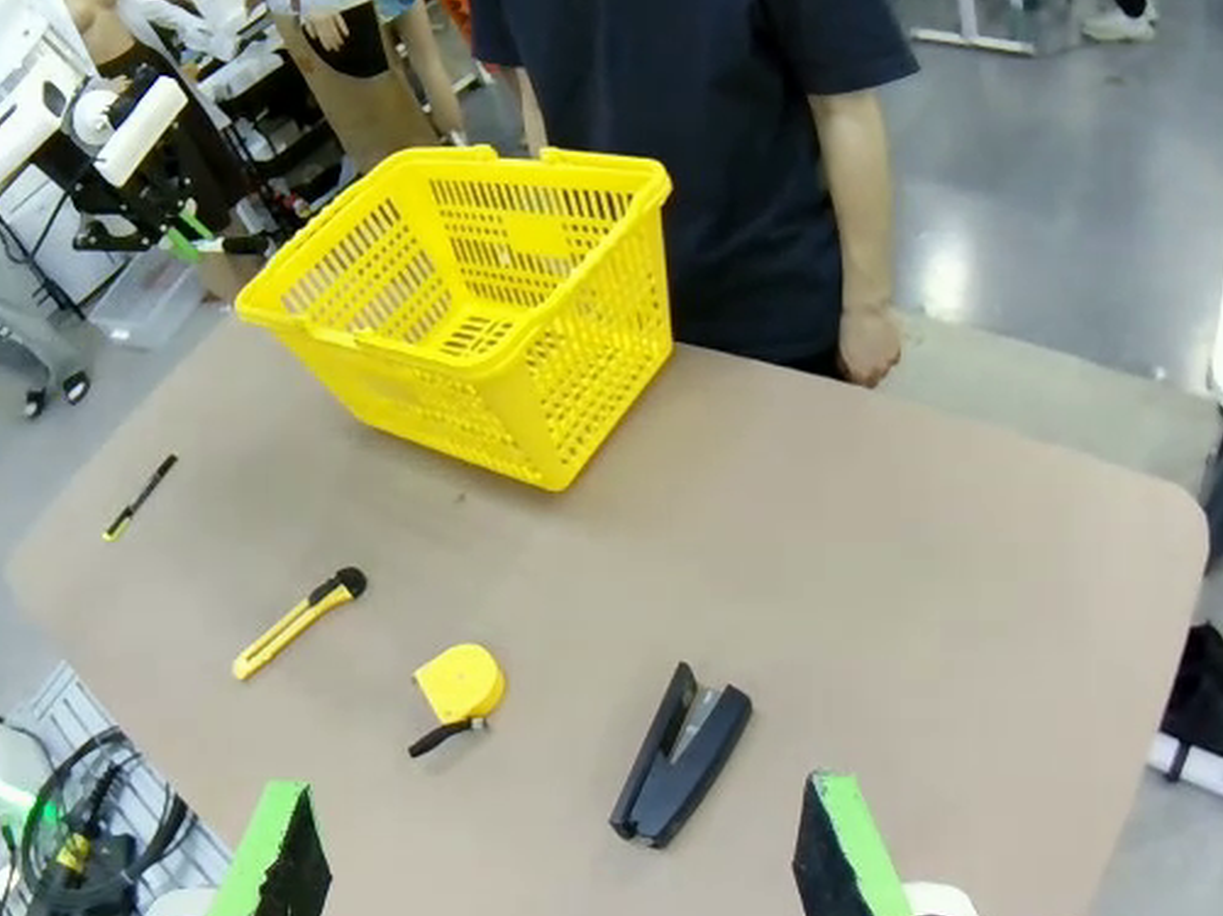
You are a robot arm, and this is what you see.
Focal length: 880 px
Guess how far the stapler is from the lens. Measure in mm. Answer: about 542 mm
To grasp the stapler, what opening width is needed (mm)? Answer: about 51 mm
